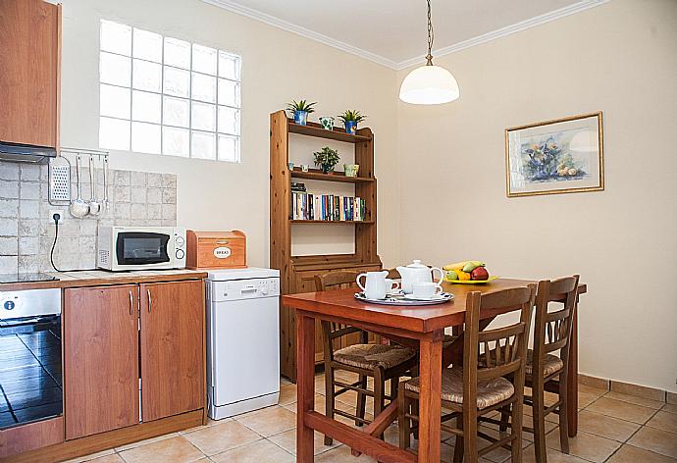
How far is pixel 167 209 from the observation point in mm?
3465

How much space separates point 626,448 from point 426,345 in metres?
1.60

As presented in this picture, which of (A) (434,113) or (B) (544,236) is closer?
(B) (544,236)

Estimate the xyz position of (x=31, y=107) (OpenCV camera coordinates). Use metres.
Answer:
(-1.58, -0.64, 2.55)

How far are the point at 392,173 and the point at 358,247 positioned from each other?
0.92 metres

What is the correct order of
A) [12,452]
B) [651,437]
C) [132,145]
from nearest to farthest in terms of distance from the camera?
[12,452] → [651,437] → [132,145]

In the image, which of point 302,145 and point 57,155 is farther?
point 302,145

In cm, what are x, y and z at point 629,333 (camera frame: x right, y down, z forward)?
(208, 73, 355)

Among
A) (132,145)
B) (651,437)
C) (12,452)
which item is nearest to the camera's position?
(12,452)

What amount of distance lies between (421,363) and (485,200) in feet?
9.09

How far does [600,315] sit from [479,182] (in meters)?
1.47

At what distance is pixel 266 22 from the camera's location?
404 centimetres

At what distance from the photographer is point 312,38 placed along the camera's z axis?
4.38 meters

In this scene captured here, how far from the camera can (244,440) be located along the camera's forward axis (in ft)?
9.09

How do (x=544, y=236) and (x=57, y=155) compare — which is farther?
(x=544, y=236)

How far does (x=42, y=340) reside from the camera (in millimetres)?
2432

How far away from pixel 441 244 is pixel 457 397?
2747mm

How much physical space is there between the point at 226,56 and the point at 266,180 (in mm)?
1005

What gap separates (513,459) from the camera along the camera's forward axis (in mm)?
2162

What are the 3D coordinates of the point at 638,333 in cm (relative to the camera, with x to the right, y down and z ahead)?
(212, 72, 351)

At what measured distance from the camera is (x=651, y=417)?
3.11 metres

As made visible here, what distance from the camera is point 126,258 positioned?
295cm

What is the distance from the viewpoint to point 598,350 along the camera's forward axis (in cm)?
372
